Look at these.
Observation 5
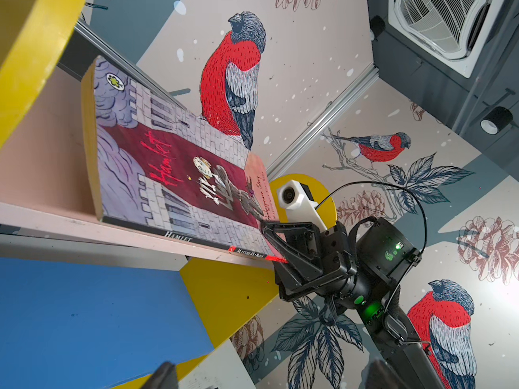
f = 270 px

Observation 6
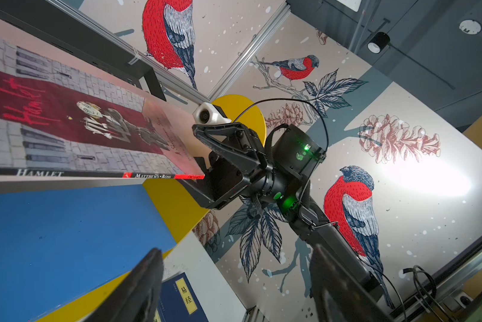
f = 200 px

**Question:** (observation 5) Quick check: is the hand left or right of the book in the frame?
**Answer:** Right

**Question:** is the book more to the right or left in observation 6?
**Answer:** Left

